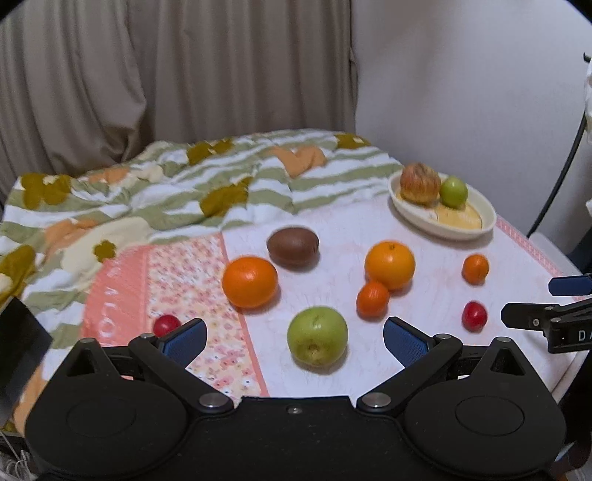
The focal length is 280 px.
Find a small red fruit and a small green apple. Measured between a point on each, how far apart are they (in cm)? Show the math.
Small red fruit: pixel (473, 313), depth ~ 24.8 cm
Small green apple: pixel (317, 333), depth ~ 21.5 cm
Gap in the image plane ~ 17.4 cm
Depth gap = 24.8 - 21.5 = 3.3 cm
Straight-line distance = sqrt(gap in the image plane**2 + depth gap**2) = sqrt(17.4**2 + 3.3**2) = 17.7 cm
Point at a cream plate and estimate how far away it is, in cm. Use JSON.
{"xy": [422, 218], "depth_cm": 35.5}
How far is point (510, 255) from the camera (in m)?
0.346
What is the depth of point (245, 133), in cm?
138.3
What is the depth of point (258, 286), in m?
0.271
